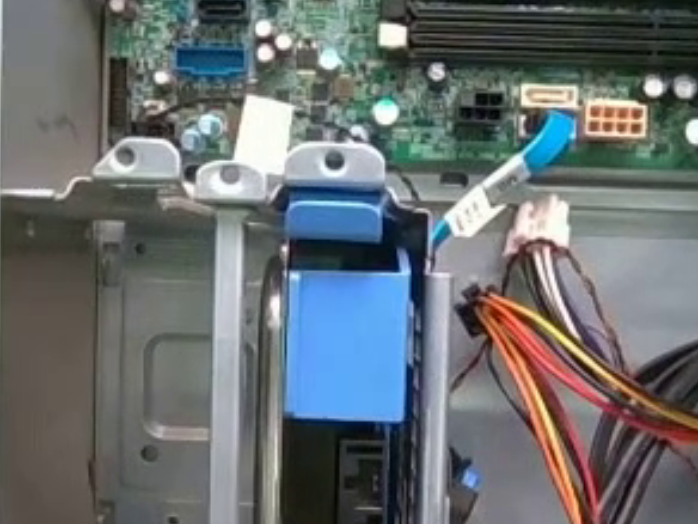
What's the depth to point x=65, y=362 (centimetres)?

Around 27.9 centimetres.

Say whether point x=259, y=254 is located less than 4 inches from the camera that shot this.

No.

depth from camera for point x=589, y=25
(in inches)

Around 11.9 inches.

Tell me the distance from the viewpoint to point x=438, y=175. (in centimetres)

Around 31.5 centimetres.

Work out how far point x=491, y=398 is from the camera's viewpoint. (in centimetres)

Around 32.1 centimetres.

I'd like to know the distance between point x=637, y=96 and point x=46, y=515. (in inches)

Around 8.6 inches.

